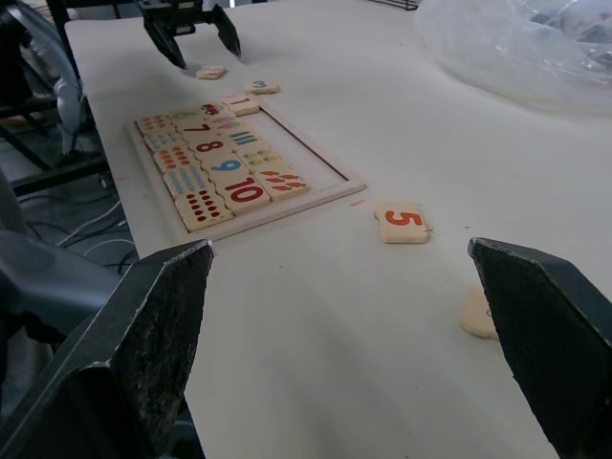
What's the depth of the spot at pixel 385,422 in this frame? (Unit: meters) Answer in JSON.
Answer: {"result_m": 0.142}
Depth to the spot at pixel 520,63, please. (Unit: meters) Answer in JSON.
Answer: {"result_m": 0.384}
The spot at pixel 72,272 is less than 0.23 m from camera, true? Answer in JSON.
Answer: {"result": false}
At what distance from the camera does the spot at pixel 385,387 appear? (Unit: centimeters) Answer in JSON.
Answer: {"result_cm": 15.2}
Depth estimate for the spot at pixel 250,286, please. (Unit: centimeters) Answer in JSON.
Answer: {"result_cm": 19.7}
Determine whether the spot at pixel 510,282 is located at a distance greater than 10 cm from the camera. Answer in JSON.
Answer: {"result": false}
